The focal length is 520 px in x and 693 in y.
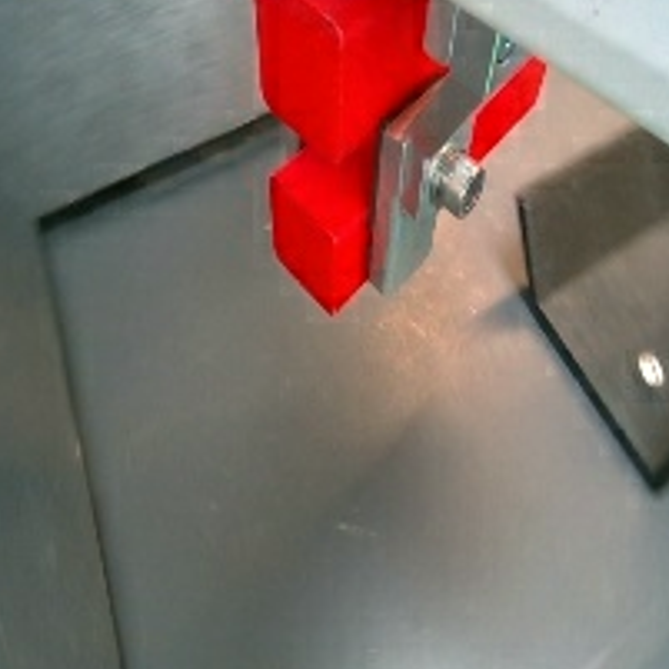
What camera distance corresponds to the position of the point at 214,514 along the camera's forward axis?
209 mm

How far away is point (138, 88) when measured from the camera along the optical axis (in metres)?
0.268

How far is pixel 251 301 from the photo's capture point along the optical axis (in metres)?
0.252

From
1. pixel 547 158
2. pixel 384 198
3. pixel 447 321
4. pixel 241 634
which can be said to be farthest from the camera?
pixel 547 158

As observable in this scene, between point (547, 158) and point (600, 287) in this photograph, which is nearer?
point (600, 287)

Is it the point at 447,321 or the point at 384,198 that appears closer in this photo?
the point at 384,198

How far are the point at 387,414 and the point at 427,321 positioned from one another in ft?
0.140

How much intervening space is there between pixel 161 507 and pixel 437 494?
112 millimetres

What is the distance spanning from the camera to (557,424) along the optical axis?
228 mm

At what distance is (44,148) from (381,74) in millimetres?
219

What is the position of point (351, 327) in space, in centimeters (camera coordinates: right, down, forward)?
(0.8, -0.2, 24.7)

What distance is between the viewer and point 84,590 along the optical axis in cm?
18.2

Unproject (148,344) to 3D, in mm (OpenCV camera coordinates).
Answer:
(-87, 3, 241)

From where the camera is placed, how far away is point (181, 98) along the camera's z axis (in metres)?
0.276

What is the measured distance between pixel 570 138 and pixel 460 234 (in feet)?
0.298

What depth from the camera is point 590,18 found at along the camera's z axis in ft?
0.211

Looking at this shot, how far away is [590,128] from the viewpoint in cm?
30.6

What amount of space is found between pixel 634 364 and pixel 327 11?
199 mm

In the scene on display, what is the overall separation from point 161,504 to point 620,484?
7.44 inches

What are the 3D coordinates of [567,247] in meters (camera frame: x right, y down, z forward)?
(0.109, -0.031, 0.246)

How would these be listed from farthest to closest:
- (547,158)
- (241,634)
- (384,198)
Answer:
1. (547,158)
2. (241,634)
3. (384,198)

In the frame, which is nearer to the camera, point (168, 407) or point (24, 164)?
point (168, 407)

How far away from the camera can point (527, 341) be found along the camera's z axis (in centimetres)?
24.5
